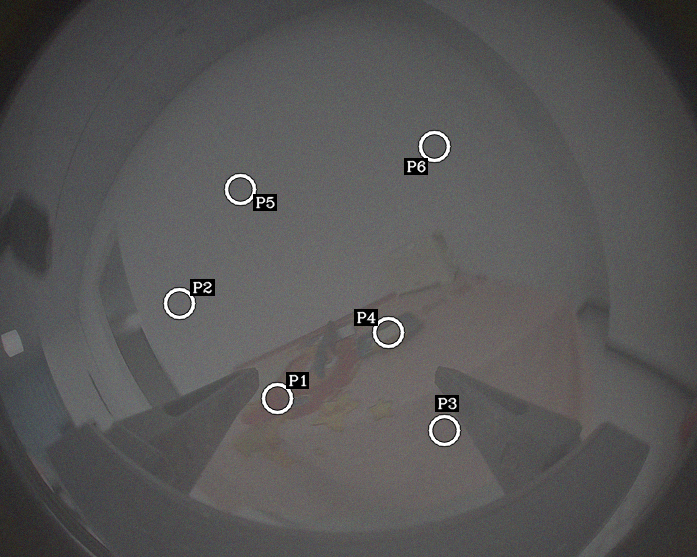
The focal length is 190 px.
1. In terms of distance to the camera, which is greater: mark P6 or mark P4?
mark P6
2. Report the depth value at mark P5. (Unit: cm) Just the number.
81.8
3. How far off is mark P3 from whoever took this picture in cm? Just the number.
21.1
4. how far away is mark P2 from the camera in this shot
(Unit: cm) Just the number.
94.6
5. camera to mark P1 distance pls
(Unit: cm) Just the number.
37.2
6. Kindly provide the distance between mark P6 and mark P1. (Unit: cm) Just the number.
108.4
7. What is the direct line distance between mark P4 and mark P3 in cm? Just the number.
21.0
